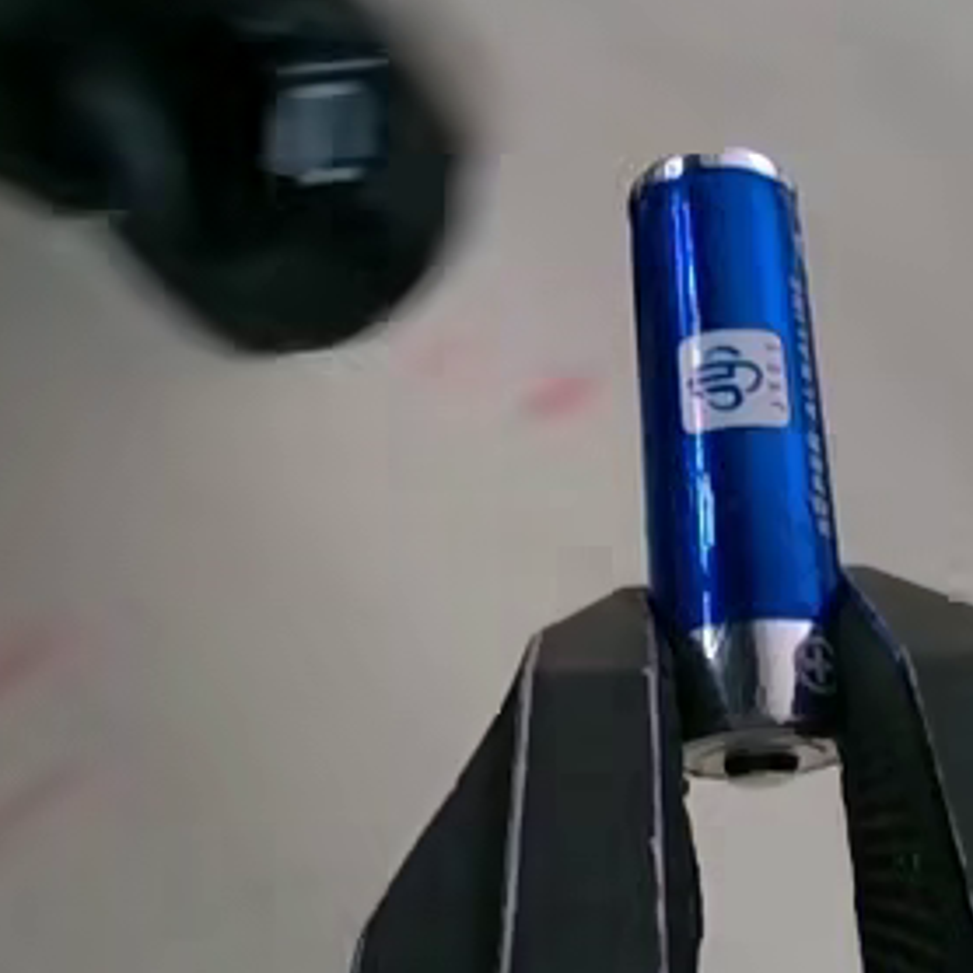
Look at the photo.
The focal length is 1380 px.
- the battery located at <740, 519> span across: 1.3 centimeters
